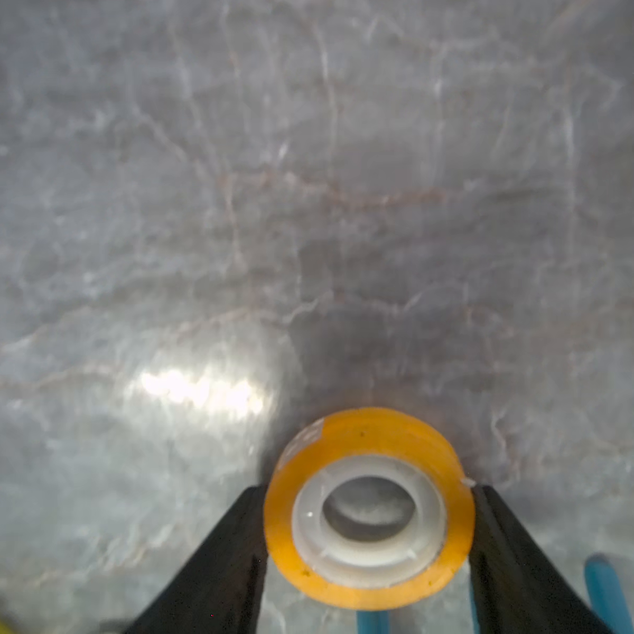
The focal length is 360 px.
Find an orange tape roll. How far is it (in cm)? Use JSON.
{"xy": [352, 573], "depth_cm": 9.1}
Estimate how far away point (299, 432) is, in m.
0.093
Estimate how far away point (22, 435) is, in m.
0.095
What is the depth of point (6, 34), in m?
0.071
